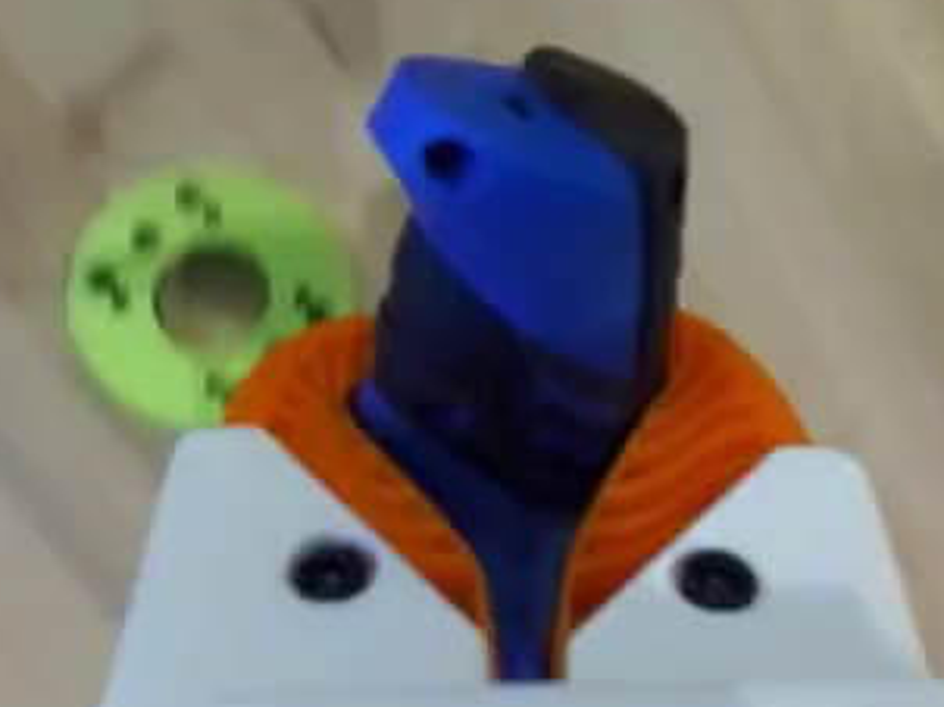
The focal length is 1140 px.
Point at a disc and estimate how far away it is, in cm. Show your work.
Pixel: (214, 214)
Opposite edges: (91, 370), (301, 198)
Size in the image = √((301 − 91)² + (370 − 198)²) = 271 px
Real size ≈ 8.5 cm
Distance = focal length × real size ÷ size in the image = 1140 × 8.5 ÷ 271 = 35.8 cm
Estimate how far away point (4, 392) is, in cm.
37.1
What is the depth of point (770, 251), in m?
0.44
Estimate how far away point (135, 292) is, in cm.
36.1
